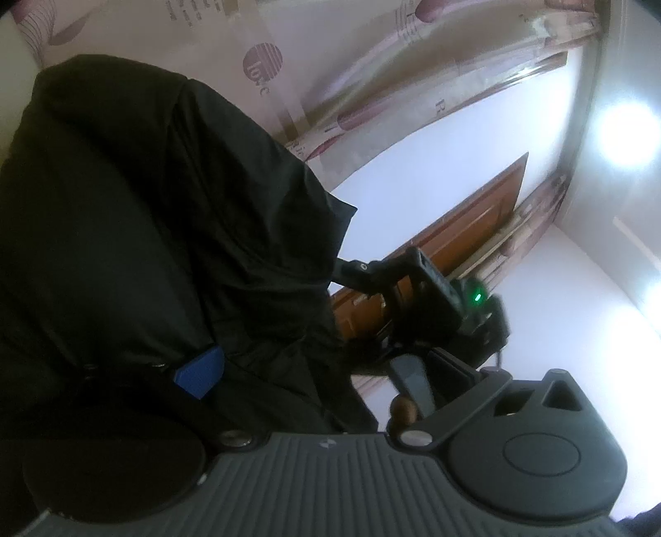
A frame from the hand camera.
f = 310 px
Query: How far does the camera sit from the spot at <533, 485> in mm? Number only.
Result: 38
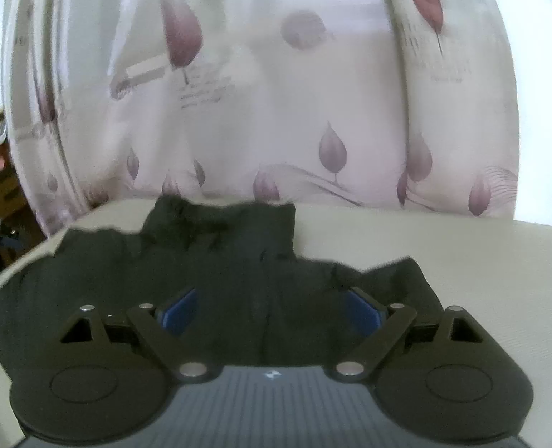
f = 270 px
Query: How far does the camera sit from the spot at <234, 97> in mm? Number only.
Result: 437
